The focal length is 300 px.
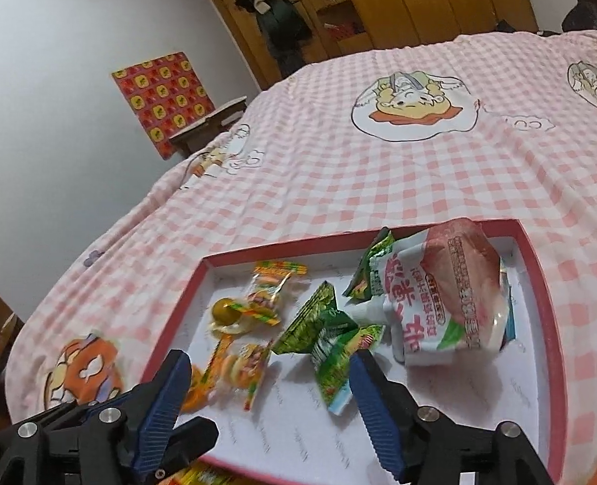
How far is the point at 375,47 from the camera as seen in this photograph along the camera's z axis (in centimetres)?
224.3

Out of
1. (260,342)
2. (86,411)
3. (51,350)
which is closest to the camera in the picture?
(86,411)

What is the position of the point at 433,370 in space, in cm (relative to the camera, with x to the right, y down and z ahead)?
(8.5, 7.5, 16.1)

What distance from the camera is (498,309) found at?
0.417ft

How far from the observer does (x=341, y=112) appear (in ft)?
2.054

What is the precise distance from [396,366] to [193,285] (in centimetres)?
19.5

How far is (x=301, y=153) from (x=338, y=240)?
0.328 metres

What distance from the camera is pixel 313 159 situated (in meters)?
0.491

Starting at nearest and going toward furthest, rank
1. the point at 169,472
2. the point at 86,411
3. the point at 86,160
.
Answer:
the point at 169,472, the point at 86,411, the point at 86,160

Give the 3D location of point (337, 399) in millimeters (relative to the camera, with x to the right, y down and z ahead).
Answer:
(25, 90, 158)

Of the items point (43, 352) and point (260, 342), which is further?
point (43, 352)

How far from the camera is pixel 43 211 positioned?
119.9 cm

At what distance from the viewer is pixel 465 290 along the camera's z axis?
13.0 centimetres

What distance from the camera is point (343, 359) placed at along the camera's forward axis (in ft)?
0.559

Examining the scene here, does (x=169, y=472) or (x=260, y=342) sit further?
(x=260, y=342)

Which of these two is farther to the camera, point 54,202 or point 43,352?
point 54,202

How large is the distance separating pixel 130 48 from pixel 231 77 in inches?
50.24

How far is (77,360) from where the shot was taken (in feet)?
0.916

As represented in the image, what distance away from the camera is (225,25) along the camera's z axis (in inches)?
110.35

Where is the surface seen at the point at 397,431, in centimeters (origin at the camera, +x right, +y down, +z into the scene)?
(2.8, 5.0, 6.7)

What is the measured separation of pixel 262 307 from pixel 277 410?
0.260 feet

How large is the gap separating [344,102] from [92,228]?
5.148 ft

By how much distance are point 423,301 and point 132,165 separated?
2054 mm
